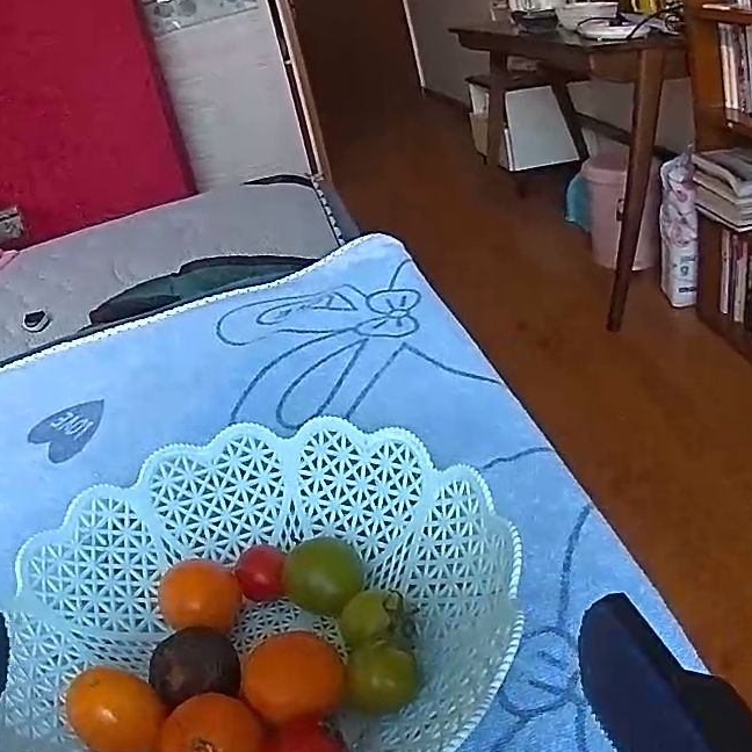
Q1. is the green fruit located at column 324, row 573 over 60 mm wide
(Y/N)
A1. N

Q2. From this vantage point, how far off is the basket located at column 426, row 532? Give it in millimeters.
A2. 299

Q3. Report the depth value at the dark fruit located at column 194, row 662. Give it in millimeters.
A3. 263

